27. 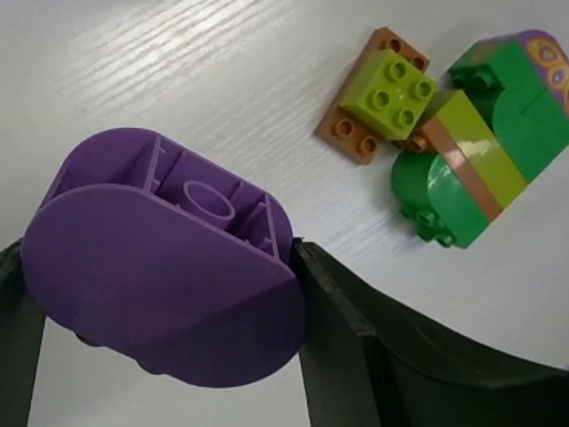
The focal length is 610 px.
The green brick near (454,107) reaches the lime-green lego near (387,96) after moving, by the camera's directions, 3 cm to the left, 0 cm up and 1 cm back.
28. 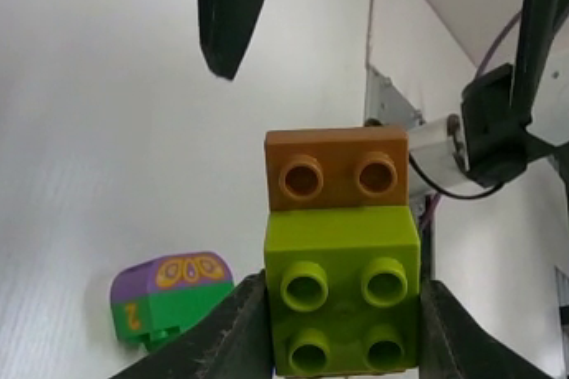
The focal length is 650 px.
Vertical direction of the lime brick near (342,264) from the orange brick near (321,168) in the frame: down
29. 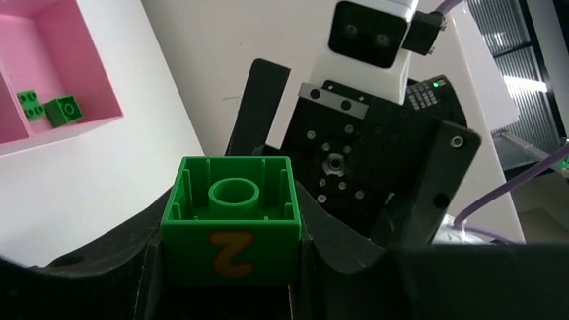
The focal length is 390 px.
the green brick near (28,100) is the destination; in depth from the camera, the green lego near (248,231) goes farther
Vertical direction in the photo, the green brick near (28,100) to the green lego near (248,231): down.
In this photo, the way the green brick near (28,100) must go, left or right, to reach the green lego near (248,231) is right.
